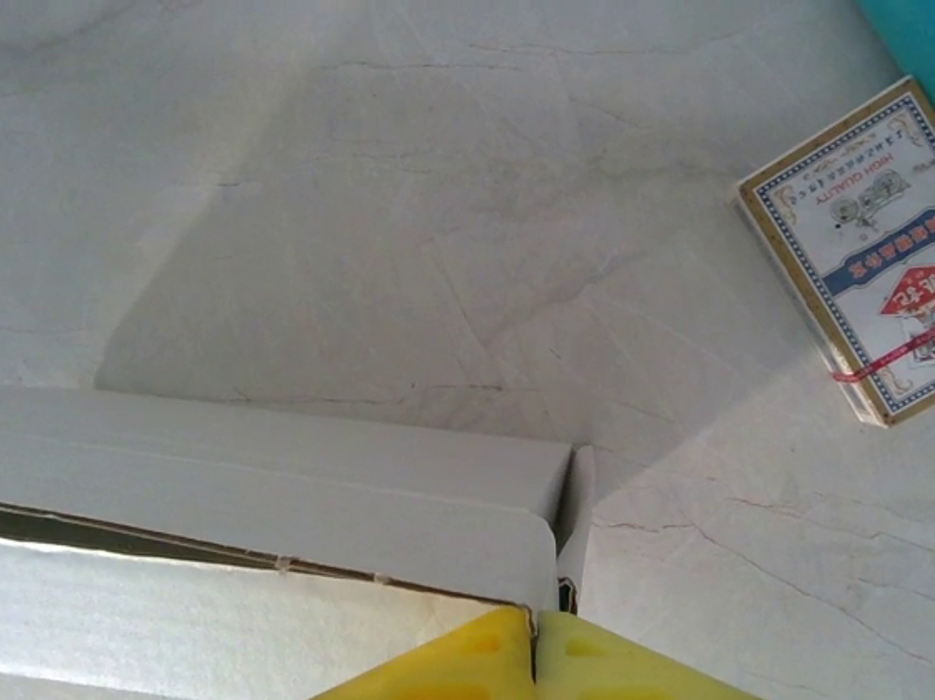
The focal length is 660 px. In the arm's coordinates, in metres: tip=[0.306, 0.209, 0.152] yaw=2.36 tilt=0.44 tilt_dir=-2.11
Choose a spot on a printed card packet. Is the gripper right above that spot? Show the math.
Printed card packet: pixel (895, 250)
Where the gripper would land: (573, 487)
Error right in the image ~ 0.098 m
Error up in the image ~ 0.076 m
Image right, in the arm's axes = (cos(yaw), sin(yaw)) = (cos(2.36), sin(2.36)) = (-0.710, 0.704)
Image up, in the arm's axes = (-sin(yaw), cos(yaw)) = (-0.704, -0.710)
Move = error right * image right + error up * image up = 0.098 * (-0.710, 0.704) + 0.076 * (-0.704, -0.710) = (-0.123, 0.015) m
Goal = tip + move = (0.306, 0.209) + (-0.123, 0.015) = (0.183, 0.224) m
Distance to move = sqrt((-0.123)**2 + 0.015**2) = 0.124 m
Lined up (within 0.02 m)? 0.124 >= 0.02, so no
